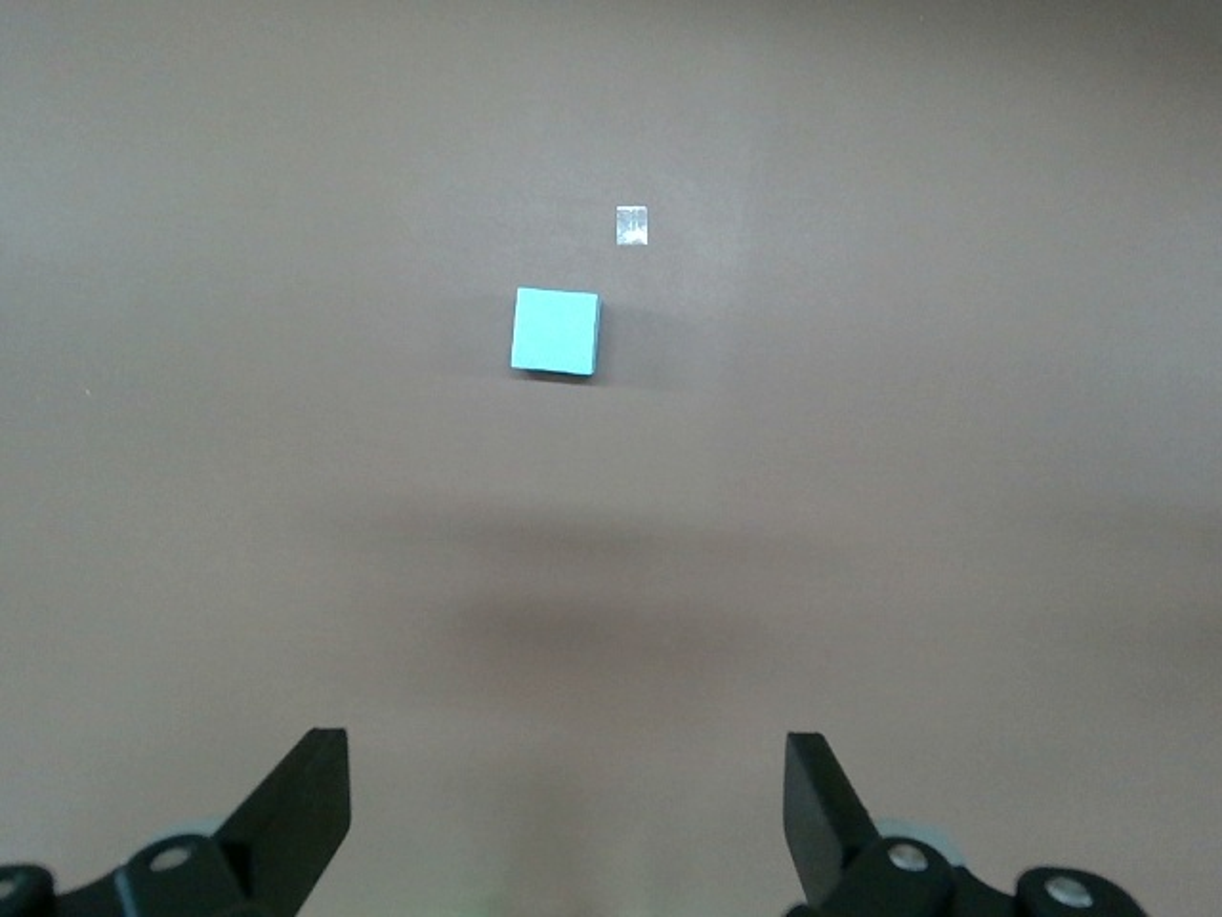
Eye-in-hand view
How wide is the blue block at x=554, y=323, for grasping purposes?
That'd be about 6.3 cm.
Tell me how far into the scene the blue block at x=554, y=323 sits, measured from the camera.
About 55.5 cm from the camera.
